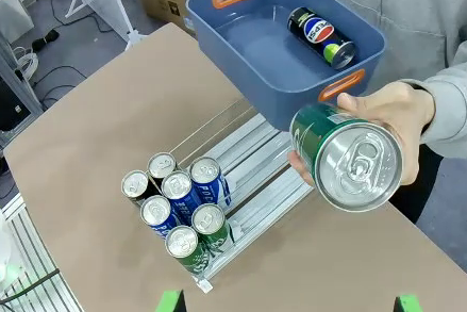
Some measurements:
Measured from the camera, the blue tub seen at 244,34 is 585 millimeters away.
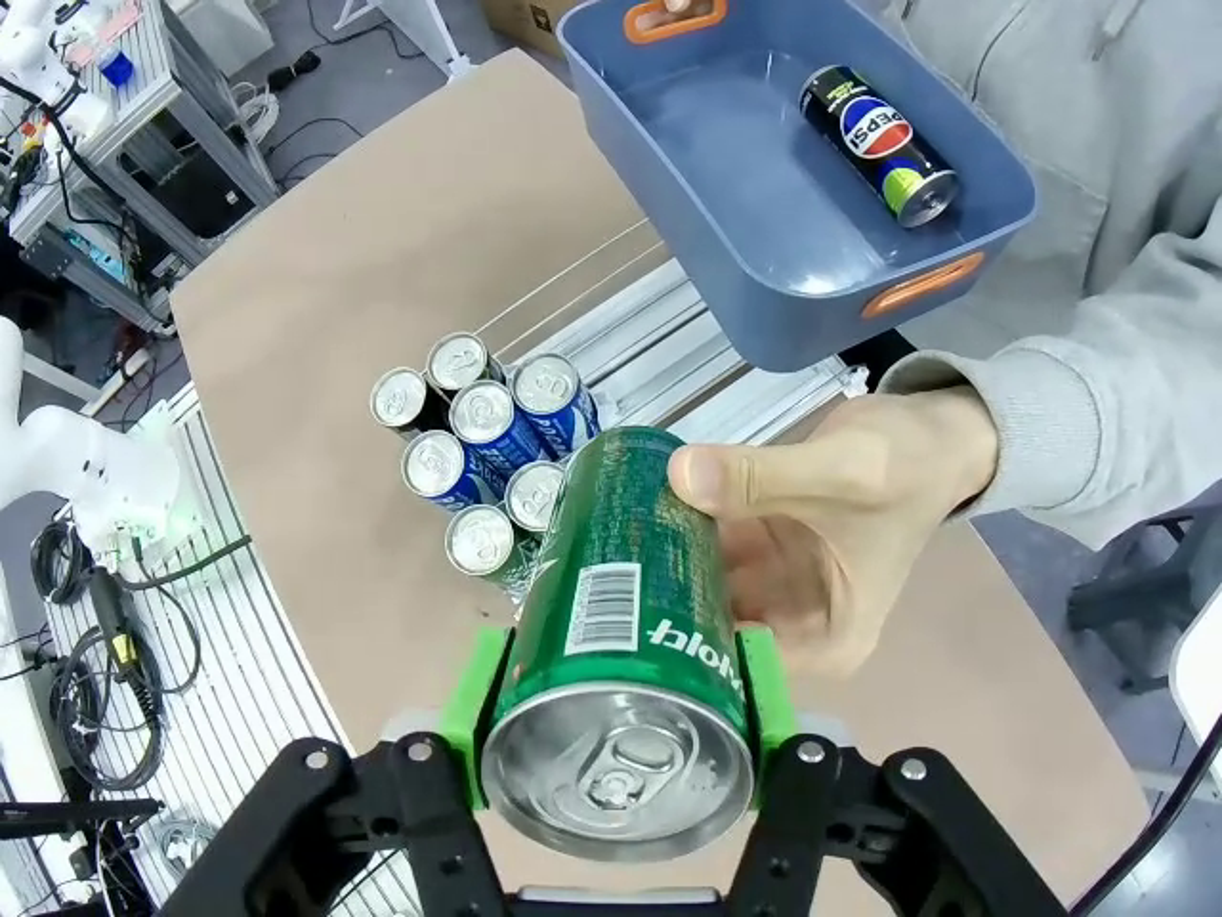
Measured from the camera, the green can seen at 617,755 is 108 millimeters away.
